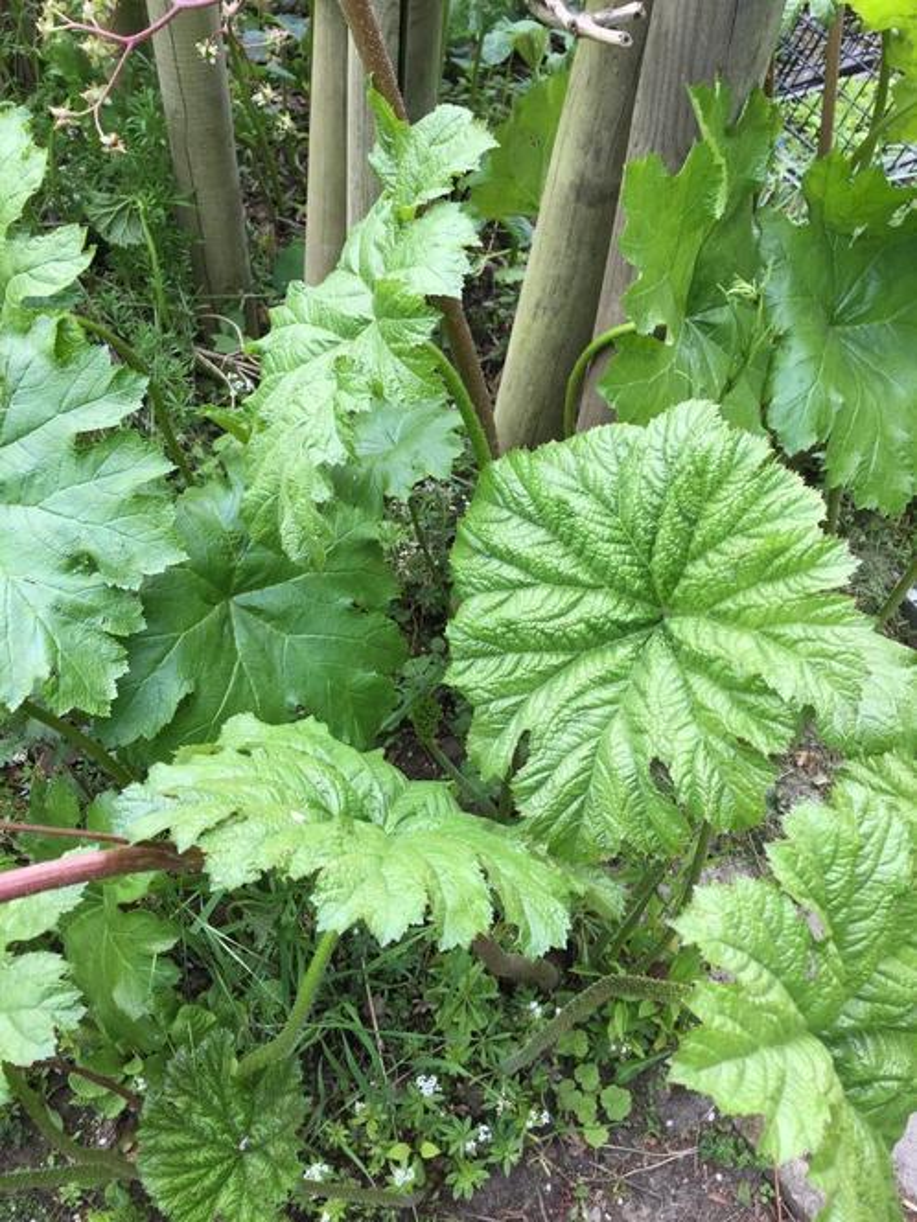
The actual distance between the surface at (361,483) and the hairy leaf stalk seen at (590,1007) is close to 1.5 feet.
Depth comparison of the surface at (614,805) and the hairy leaf stalk seen at (590,1007): the farther is the hairy leaf stalk seen at (590,1007).
Relative to the camera, the surface at (590,650) sits at a depth of 3.7 feet.
The image puts the surface at (361,483) at a depth of 4.4 feet.
